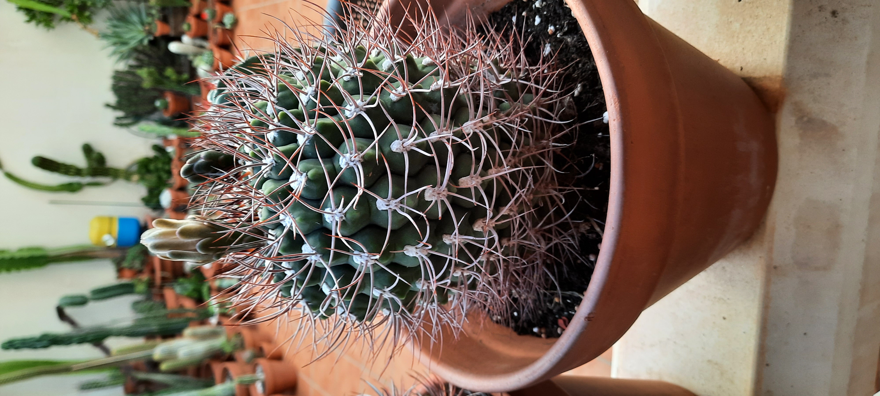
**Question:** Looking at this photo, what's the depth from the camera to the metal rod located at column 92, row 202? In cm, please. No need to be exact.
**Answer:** 141 centimeters

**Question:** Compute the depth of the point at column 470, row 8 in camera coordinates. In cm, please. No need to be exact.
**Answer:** 35 centimeters

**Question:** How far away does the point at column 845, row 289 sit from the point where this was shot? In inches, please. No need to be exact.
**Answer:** 11 inches

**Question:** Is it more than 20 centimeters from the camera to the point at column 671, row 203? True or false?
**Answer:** true

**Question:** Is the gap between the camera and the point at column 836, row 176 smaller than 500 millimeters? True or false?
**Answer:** true

